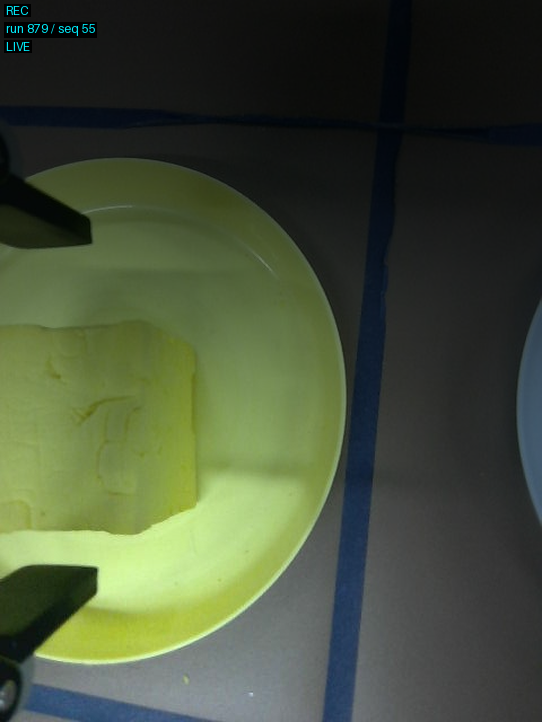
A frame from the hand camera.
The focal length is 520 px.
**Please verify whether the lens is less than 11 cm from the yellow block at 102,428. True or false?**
false

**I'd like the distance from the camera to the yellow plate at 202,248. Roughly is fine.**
22 cm

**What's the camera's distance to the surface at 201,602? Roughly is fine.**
20 cm

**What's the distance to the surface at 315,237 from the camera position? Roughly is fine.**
22 cm

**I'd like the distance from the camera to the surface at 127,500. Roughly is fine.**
17 cm

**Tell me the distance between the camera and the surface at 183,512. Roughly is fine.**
21 cm

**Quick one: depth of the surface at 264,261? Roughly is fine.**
22 cm

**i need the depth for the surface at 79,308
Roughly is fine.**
23 cm

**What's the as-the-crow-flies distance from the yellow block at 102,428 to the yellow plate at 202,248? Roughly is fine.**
9 cm

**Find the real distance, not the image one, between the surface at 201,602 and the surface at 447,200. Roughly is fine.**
19 cm

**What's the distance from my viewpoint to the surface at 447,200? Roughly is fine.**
21 cm

